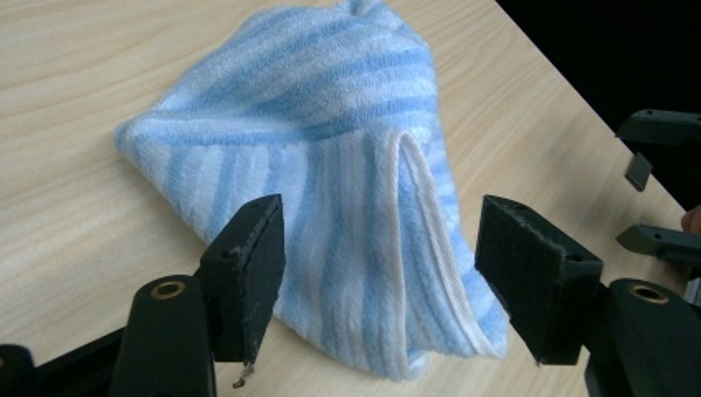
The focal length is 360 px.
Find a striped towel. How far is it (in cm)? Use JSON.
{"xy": [348, 166], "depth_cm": 14.0}
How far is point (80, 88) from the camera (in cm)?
17.5
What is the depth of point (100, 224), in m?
0.155
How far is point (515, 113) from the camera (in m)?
0.305
